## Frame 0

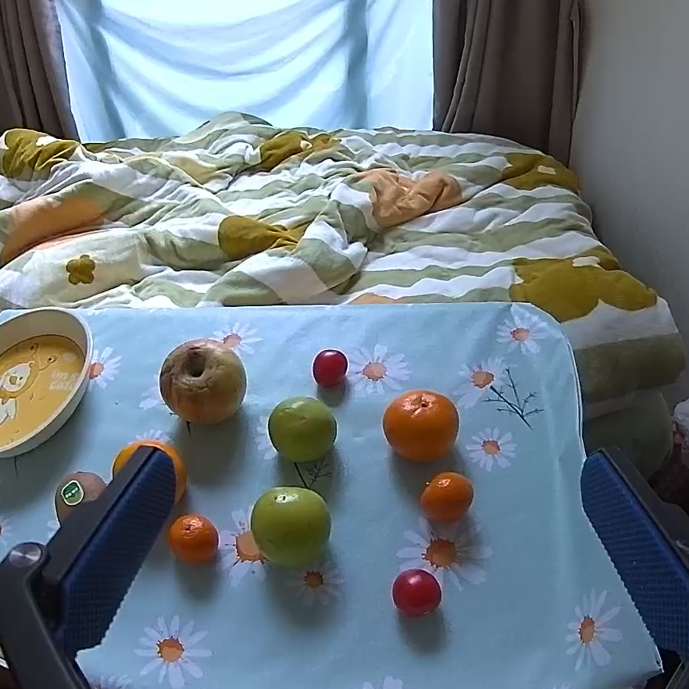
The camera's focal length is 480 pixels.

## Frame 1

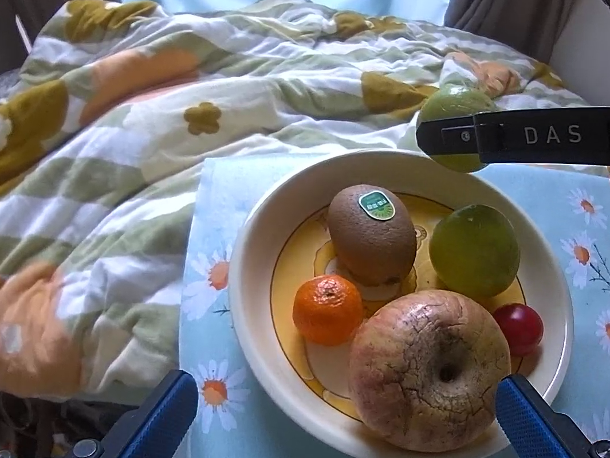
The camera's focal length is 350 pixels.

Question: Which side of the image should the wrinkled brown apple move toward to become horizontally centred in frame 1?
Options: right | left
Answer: left

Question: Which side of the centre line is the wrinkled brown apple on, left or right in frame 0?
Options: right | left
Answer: left

